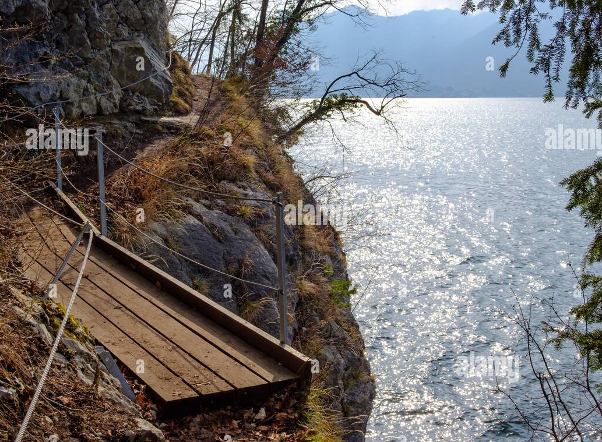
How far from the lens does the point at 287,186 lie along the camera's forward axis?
12.9m

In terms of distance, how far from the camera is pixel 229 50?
57.1 ft

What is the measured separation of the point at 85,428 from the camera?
10.5 ft

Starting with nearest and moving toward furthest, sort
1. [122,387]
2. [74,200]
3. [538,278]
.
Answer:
[122,387]
[74,200]
[538,278]

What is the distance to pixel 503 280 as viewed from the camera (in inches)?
1050

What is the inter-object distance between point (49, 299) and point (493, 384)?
18.1 meters

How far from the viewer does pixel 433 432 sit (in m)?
17.0

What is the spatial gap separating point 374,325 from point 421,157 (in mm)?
47158

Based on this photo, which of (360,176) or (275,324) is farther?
(360,176)

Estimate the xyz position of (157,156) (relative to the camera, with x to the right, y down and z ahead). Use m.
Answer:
(-2.44, -1.09, 10.04)

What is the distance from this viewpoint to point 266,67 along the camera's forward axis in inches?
627

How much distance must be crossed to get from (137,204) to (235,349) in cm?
439

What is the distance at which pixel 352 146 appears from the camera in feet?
244

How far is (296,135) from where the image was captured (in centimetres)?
1711

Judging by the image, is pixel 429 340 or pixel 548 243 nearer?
pixel 429 340

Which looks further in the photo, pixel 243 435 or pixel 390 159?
pixel 390 159

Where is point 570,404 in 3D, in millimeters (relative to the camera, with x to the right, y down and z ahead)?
(7809, 5322, 16523)

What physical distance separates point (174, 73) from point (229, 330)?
9716 mm

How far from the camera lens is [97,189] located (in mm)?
8705

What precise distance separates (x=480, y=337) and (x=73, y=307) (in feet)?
61.9

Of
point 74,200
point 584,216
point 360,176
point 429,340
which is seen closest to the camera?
point 584,216

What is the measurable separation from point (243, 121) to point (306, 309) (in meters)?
4.54

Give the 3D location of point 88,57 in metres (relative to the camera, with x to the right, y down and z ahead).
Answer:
(-3.67, -2.81, 10.27)
